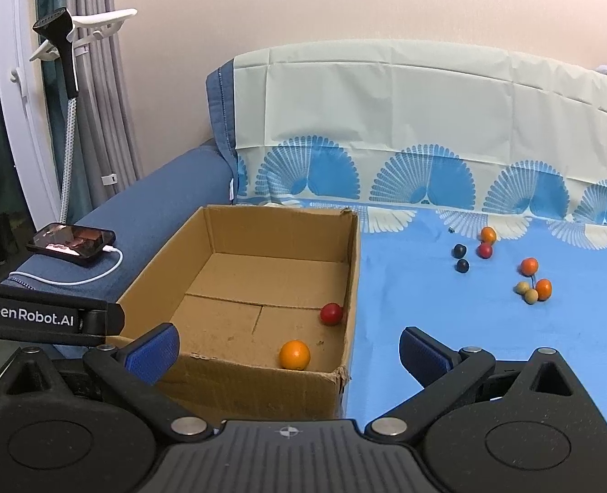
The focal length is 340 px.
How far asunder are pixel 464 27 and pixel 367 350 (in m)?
0.868

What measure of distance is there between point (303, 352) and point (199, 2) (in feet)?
3.379

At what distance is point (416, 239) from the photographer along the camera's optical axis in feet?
2.309

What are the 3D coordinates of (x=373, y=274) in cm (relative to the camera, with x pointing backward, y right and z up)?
(-62.1, 13.0, -5.2)

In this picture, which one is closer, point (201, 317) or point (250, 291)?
point (201, 317)

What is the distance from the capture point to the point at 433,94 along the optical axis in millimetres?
718

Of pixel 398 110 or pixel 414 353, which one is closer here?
pixel 414 353

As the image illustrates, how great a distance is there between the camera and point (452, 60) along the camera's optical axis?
682mm

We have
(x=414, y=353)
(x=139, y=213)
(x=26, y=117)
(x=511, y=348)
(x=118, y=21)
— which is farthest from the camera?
(x=26, y=117)

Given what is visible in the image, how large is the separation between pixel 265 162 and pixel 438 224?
444mm

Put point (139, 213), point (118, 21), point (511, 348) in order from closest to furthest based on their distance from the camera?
point (511, 348), point (139, 213), point (118, 21)

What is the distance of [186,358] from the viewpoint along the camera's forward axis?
0.996 ft

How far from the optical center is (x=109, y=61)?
0.885 m

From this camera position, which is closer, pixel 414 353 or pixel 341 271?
pixel 414 353

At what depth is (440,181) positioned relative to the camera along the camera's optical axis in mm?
784

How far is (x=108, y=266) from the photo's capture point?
41.3 cm

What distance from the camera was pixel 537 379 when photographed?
0.071 meters

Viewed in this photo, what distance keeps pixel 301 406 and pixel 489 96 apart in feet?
2.613

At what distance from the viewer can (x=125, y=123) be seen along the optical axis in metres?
1.031

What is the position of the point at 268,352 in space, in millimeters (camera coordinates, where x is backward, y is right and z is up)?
(-434, -46, -141)

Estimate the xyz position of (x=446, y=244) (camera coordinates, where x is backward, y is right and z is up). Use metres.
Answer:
(-0.680, 0.304, 0.005)

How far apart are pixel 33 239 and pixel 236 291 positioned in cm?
35.7

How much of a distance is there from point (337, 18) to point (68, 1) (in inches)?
32.20
